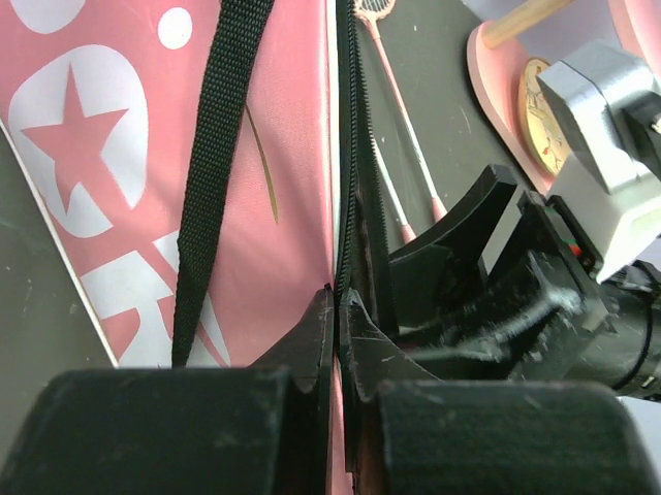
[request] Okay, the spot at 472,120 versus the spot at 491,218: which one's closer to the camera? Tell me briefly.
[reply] That's the spot at 491,218.
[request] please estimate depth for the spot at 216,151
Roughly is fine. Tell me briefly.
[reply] The depth is 0.16 m.
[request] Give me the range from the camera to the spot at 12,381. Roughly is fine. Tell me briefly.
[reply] Depth: 0.22 m.
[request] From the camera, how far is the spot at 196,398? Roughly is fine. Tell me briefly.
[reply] It's 0.03 m away.
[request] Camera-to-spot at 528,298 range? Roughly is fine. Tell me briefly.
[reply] That's 0.13 m.
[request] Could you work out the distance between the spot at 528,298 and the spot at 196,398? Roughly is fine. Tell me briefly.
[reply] About 0.13 m apart.
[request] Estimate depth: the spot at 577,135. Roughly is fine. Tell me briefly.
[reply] 0.14 m, roughly.
